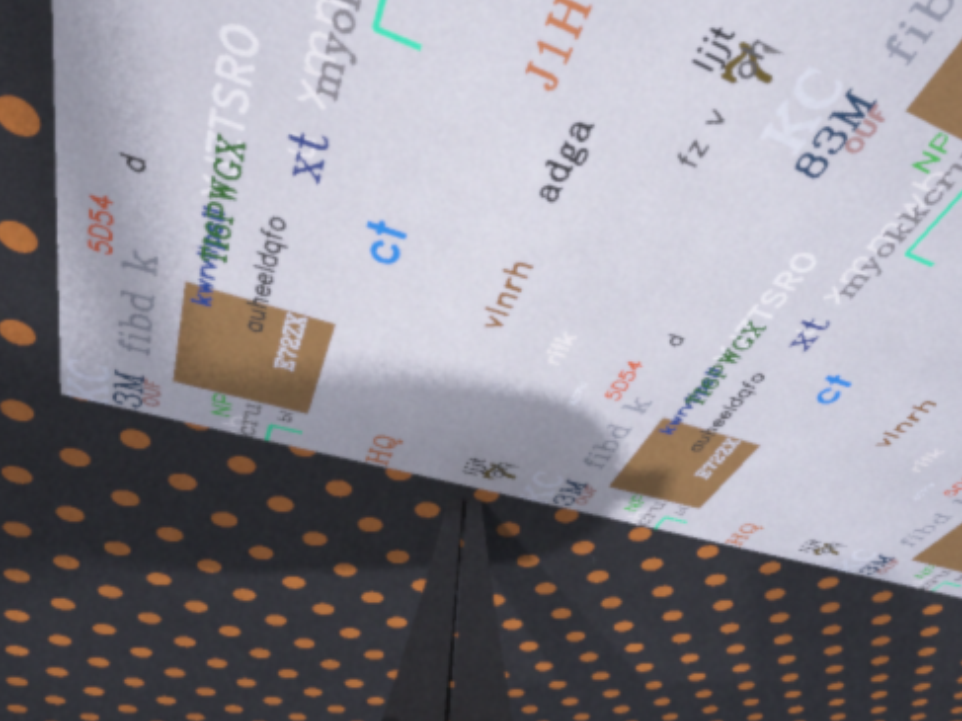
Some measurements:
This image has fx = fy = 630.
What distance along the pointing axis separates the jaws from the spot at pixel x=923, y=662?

I'd say 0.6 centimeters.

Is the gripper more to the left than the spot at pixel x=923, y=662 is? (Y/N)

Y.

